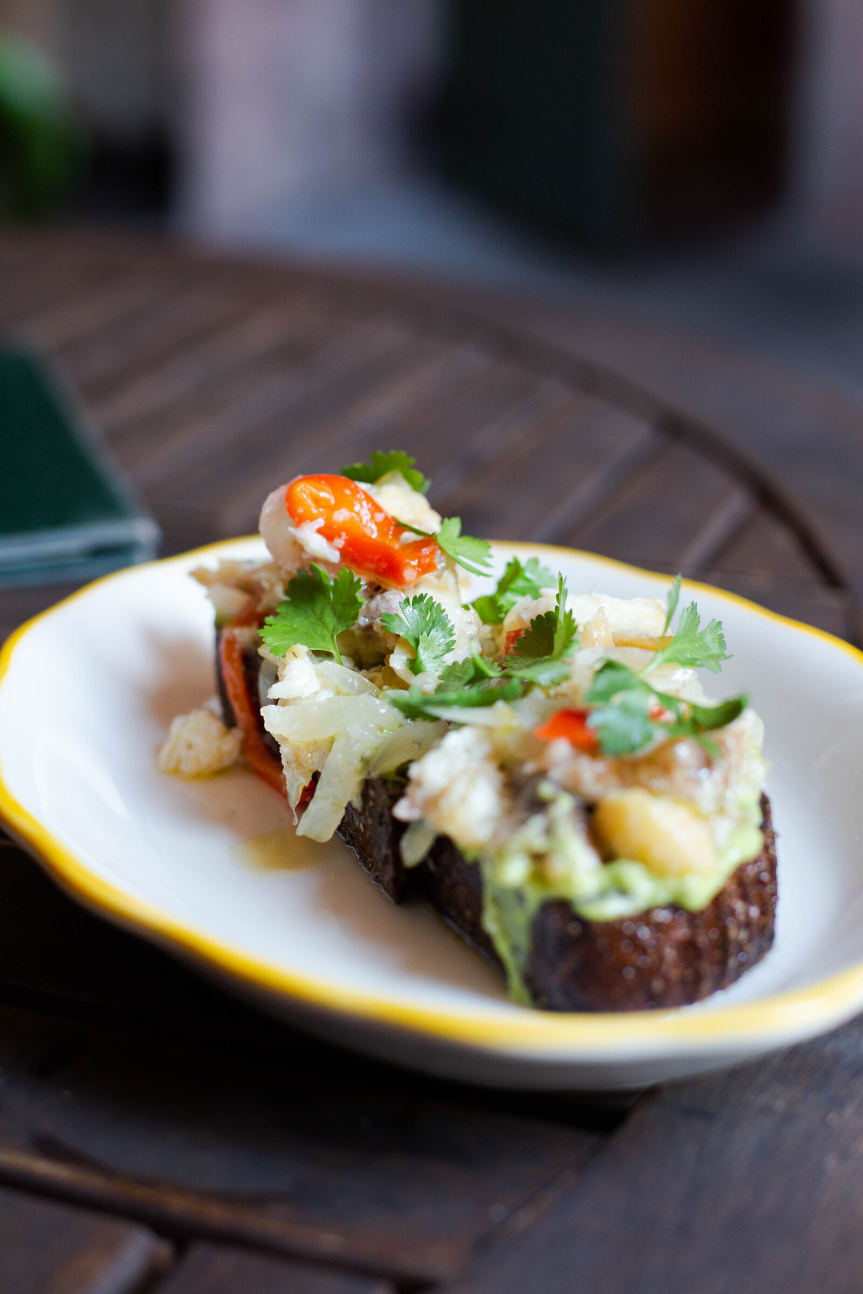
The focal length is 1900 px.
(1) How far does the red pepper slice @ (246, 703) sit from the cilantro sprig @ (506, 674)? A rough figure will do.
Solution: Best guess: 8 centimeters.
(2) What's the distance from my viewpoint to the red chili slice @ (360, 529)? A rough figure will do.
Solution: 39 centimeters.
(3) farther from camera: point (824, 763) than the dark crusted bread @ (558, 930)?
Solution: yes
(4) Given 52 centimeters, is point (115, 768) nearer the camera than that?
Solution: yes
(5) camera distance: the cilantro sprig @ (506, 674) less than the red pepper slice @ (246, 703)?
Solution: yes
